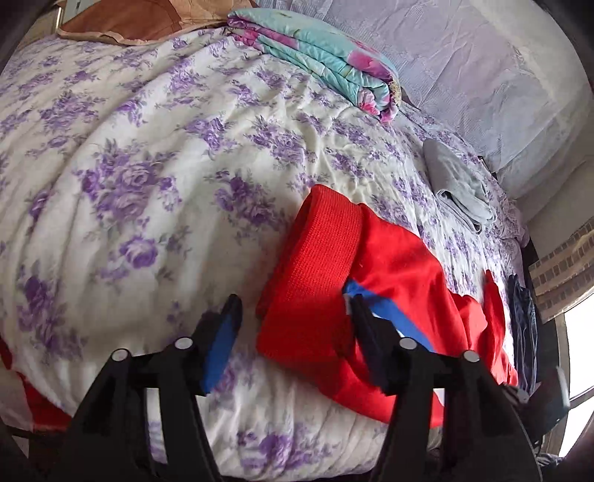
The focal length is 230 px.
Operator: depth of point (251, 98)
Robot: From where the picture was taken, point (251, 98) is about 22.8 cm away.
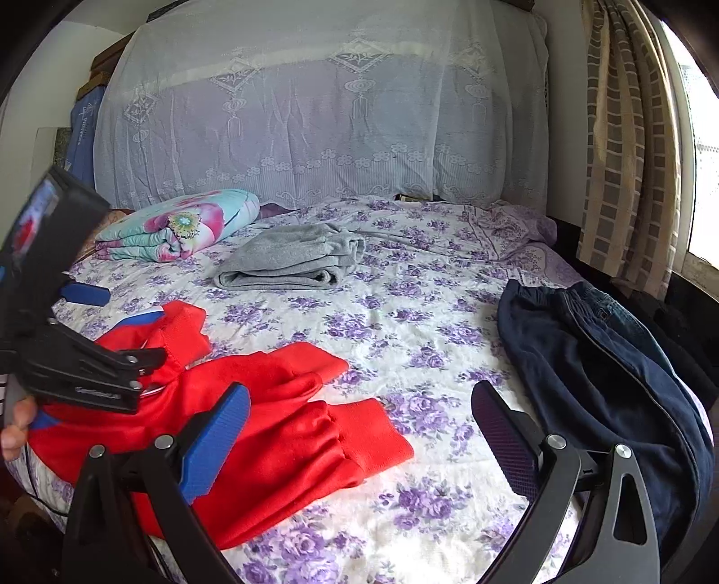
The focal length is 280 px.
Operator: depth of point (301, 520)
Robot: From where the picture was taken, point (301, 520) is about 13.8 cm away.
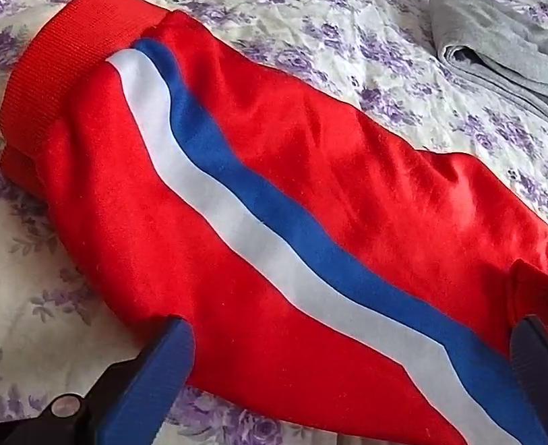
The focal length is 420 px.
Operator: depth of point (525, 331)
Robot: From where the picture was taken, point (525, 331) is about 9.4 cm away.
